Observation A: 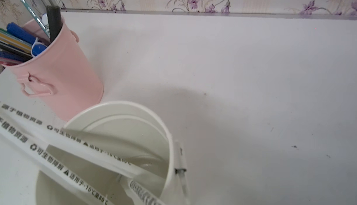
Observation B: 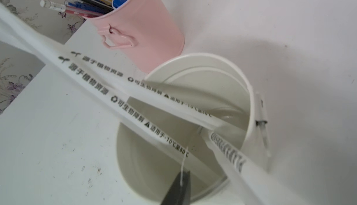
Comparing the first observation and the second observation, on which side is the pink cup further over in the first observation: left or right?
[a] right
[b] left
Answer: [b]
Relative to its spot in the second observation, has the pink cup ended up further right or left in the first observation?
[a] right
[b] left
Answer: [b]
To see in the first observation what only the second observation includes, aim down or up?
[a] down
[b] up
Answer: [a]
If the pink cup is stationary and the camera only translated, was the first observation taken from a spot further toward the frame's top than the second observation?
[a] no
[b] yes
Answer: [b]
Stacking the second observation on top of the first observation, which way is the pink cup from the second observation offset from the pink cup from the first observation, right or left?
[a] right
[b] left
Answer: [a]
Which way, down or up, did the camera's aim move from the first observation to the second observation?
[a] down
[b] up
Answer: [a]
